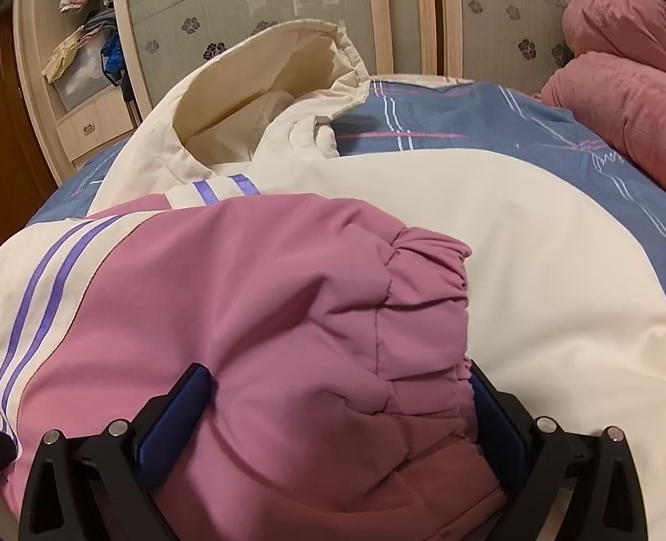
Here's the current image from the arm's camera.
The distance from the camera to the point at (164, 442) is 62 mm.
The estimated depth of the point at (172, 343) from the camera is 99 mm.
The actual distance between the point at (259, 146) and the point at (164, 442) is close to 210 mm.
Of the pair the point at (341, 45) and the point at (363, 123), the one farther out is the point at (363, 123).
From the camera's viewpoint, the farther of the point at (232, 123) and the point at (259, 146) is the point at (232, 123).
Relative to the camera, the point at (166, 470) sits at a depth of 58 mm.
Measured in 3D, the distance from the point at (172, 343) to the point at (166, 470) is 52 mm.
